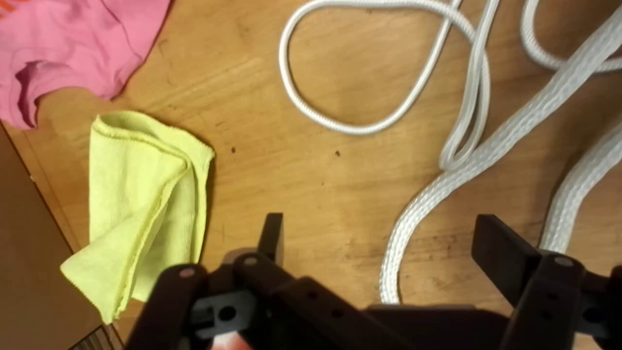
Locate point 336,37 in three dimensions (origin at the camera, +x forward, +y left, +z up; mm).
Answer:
(240, -16, 94)

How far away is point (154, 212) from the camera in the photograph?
11.72 inches

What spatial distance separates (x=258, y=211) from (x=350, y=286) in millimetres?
101

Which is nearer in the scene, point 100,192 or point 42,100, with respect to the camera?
point 100,192

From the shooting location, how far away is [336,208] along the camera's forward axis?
28.0 cm

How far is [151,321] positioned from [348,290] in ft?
0.761

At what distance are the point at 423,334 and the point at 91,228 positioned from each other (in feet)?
1.154

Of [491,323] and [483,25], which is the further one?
[483,25]

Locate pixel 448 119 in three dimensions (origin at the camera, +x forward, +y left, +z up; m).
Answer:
(0.229, -0.087, 0.037)

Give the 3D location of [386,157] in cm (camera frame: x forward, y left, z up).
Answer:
(25.2, -5.2, 1.4)

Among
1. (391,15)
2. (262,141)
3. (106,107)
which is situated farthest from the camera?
(106,107)

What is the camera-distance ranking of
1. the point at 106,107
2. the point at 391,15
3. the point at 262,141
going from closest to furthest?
1. the point at 391,15
2. the point at 262,141
3. the point at 106,107

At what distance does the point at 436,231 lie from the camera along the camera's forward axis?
0.253 m

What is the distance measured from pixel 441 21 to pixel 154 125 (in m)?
0.245

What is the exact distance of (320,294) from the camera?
0.091 m

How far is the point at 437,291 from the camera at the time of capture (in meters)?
0.268

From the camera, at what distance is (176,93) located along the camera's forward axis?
0.308 metres

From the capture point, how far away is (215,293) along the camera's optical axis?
108 millimetres

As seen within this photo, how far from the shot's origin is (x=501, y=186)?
0.747ft

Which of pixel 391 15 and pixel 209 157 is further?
pixel 209 157

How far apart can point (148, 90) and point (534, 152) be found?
30.6 cm

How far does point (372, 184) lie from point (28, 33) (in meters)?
0.327

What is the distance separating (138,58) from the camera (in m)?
0.306
